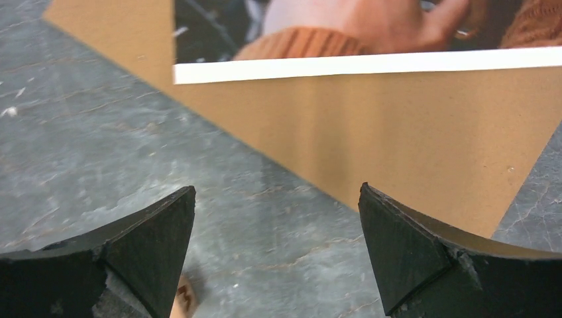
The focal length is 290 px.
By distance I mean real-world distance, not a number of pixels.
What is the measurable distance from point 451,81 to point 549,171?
11.1 cm

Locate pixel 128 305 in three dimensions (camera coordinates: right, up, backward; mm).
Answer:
(-44, -43, -84)

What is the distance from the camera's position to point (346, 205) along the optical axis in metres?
0.235

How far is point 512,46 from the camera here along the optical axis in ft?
0.771

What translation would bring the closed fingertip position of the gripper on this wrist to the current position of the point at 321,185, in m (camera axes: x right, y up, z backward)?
(0.035, -0.004, -0.084)

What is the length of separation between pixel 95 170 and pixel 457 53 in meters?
0.315

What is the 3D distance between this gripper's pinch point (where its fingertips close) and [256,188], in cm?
8.8

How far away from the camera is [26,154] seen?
23.6cm

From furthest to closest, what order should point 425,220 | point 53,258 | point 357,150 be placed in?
point 357,150, point 425,220, point 53,258

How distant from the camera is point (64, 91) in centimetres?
23.6

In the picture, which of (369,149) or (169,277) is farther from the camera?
(369,149)

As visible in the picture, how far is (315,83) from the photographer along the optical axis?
9.25 inches

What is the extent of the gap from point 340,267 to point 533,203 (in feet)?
0.557

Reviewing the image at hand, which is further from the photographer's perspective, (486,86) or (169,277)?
(486,86)

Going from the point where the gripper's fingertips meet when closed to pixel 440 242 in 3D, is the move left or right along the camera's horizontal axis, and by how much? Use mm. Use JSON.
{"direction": "right", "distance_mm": 45}

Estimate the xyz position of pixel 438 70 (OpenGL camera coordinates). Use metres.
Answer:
(0.131, 0.074, -0.235)

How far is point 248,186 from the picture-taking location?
23.6cm

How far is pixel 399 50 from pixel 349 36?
4.3cm

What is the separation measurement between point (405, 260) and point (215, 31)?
220 mm

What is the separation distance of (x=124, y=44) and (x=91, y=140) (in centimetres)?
8.4

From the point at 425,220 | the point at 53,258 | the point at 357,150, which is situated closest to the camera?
the point at 53,258

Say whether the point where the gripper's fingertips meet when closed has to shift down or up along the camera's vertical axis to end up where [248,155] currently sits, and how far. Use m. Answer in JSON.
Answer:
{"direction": "up", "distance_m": 0.021}

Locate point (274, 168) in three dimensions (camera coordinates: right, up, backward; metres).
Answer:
(-0.004, -0.007, -0.236)

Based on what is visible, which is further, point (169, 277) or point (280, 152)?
point (280, 152)

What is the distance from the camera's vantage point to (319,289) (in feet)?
0.771

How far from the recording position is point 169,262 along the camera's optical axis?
113mm

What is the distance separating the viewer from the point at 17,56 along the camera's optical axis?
0.775ft
